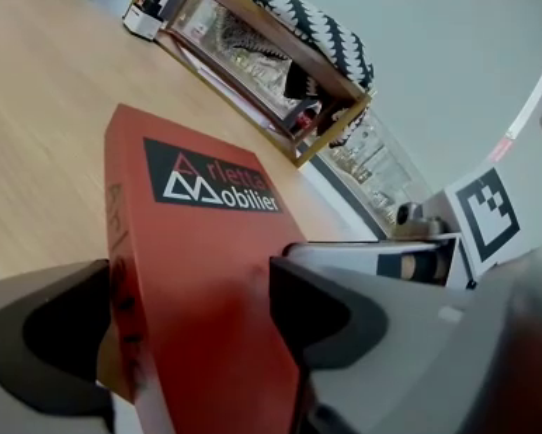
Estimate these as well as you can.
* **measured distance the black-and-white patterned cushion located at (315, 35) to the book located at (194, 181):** 413 mm.
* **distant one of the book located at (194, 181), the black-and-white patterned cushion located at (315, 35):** The black-and-white patterned cushion.
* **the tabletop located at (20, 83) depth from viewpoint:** 64 mm.
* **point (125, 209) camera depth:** 81 mm.
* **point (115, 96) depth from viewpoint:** 154 mm.
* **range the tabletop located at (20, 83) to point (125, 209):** 160 mm.
